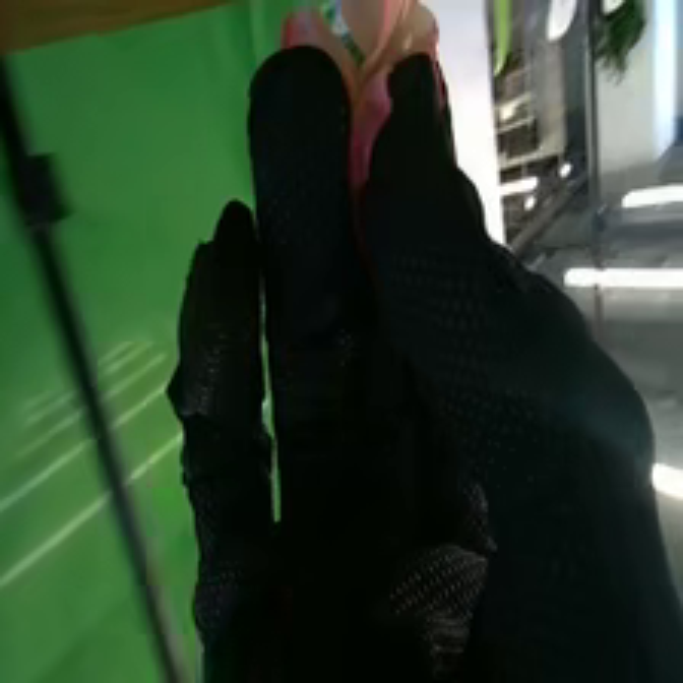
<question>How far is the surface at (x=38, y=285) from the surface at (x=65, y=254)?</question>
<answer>about 0.9 inches</answer>
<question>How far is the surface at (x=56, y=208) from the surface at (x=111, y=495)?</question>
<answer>about 5.8 inches</answer>
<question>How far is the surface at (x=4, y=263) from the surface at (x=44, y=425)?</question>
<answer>about 3.1 inches</answer>
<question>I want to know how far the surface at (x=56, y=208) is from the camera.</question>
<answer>about 11.2 inches</answer>
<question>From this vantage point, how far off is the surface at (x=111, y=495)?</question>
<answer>about 12.5 inches</answer>
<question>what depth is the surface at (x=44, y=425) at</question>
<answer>about 11.3 inches</answer>
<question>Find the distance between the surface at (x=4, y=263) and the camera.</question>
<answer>about 10.6 inches</answer>
